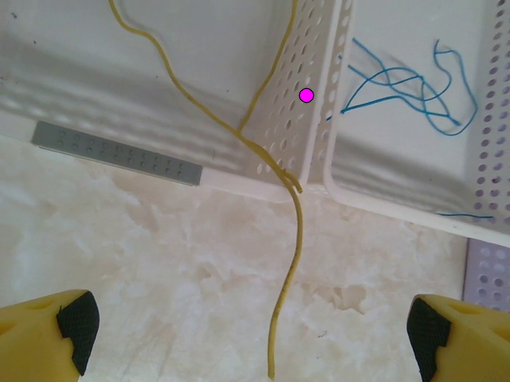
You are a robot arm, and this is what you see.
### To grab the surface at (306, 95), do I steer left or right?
right

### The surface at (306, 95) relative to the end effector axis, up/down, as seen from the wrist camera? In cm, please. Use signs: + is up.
3.8

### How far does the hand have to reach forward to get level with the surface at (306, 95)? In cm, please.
15.6

